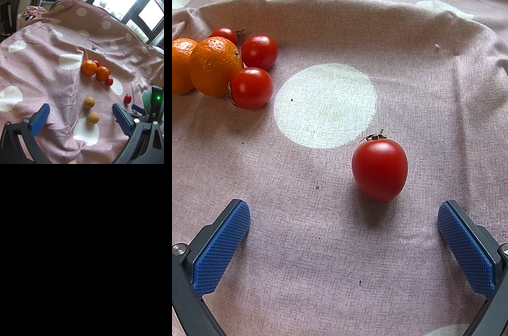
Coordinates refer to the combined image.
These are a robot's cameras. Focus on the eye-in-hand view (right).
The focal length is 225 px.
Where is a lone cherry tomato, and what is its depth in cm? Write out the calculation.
Location: (379, 170)
Endpoints: (356, 148), (403, 187)
Apparent size = √((403 - 356)² + (187 - 148)²) = 61 px
Real size ≈ 2.9 cm
Depth = focal length × real size / apparent size = 225 × 2.9 / 61 = 10.7 cm
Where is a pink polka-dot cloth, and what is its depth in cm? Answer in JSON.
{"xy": [419, 41], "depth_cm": 15.5}
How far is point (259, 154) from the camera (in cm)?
12.5
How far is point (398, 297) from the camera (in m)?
0.085
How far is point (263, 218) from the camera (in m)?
0.107
